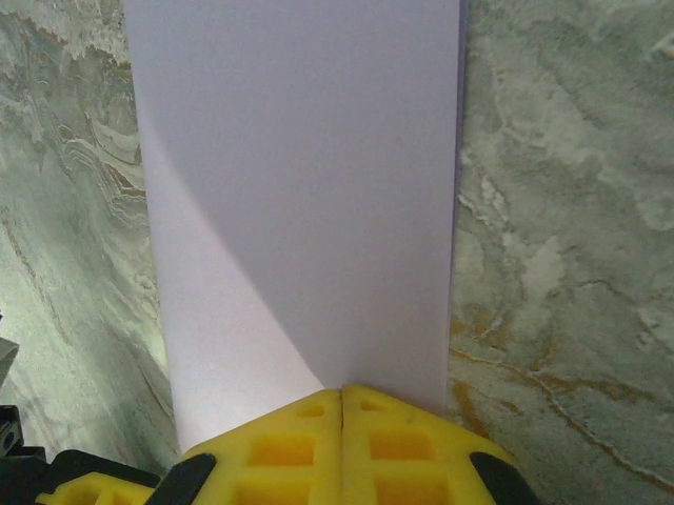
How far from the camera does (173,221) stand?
0.426ft

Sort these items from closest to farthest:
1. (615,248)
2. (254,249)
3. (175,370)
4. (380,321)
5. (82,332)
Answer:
(615,248) → (380,321) → (254,249) → (175,370) → (82,332)

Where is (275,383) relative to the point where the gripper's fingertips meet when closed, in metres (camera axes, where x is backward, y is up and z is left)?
(-0.017, 0.000, 0.018)

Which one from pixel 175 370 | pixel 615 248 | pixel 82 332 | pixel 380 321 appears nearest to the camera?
pixel 615 248

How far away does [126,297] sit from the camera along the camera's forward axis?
162mm

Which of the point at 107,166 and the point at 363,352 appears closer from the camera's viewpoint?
the point at 363,352

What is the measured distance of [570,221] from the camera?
6.2cm

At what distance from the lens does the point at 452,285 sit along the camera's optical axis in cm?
7.5

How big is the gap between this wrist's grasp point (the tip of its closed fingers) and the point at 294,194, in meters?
0.050

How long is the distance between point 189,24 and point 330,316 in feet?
0.285

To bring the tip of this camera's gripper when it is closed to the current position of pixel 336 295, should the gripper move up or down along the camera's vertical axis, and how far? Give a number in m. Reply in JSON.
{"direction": "up", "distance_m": 0.026}

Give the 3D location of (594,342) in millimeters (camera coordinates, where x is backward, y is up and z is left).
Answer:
(-62, -14, -39)

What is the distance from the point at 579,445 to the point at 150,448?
0.164 m

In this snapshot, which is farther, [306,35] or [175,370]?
[175,370]

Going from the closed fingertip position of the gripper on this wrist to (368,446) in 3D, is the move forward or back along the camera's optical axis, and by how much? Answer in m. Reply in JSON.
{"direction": "back", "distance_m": 0.027}

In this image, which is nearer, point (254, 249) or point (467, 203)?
point (467, 203)

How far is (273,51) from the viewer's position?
93 mm

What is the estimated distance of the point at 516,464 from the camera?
0.073 m

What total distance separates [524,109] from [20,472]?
18.2cm

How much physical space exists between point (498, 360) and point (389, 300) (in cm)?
2.3

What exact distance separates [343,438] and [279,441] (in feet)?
0.038

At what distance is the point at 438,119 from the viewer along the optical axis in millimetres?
72

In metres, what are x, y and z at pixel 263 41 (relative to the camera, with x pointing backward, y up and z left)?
(-0.094, 0.049, 0.017)

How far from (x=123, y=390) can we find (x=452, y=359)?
158 mm

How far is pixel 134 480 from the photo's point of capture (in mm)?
152

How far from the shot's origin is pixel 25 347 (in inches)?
10.68

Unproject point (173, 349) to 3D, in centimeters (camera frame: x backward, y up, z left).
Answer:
(-14.3, -3.4, 5.8)
